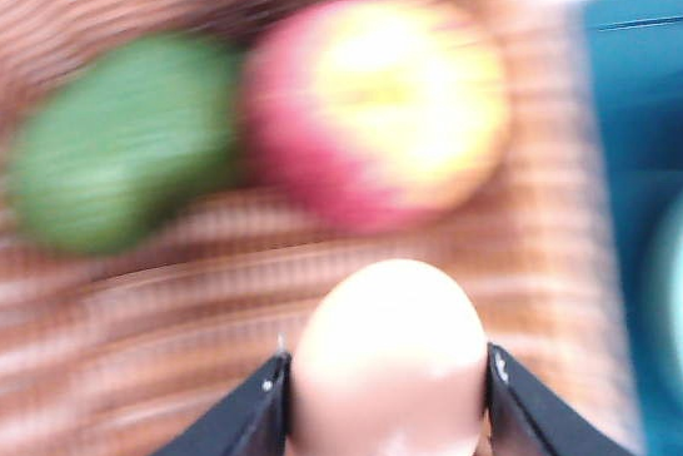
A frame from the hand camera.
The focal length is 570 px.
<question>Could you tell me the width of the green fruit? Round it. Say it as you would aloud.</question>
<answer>five centimetres</answer>
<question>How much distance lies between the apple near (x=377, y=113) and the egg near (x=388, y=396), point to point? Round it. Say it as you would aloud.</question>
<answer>eight centimetres</answer>
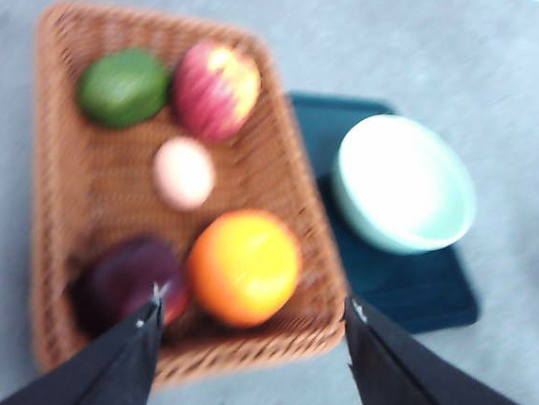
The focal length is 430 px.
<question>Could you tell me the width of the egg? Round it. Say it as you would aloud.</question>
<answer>five centimetres</answer>
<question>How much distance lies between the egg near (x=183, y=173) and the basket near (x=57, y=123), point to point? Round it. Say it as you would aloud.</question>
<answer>nine centimetres</answer>
